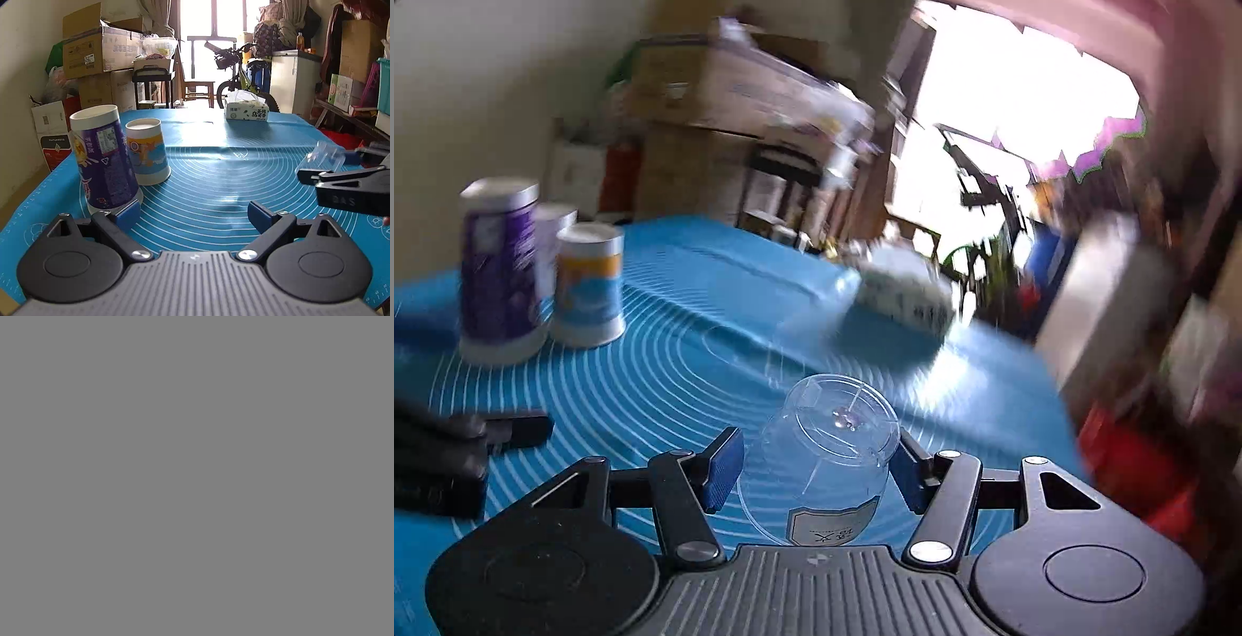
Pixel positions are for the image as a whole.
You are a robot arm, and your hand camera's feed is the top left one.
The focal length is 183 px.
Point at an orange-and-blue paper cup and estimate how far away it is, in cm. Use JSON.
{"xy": [147, 151], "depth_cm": 23.7}
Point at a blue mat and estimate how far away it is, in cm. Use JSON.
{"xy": [207, 175], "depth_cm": 28.0}
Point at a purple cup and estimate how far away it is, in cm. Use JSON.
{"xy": [104, 160], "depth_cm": 16.6}
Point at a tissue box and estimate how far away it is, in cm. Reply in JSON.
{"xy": [246, 110], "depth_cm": 51.1}
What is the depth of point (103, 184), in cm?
17.3
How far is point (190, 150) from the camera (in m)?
0.354
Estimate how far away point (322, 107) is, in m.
1.093
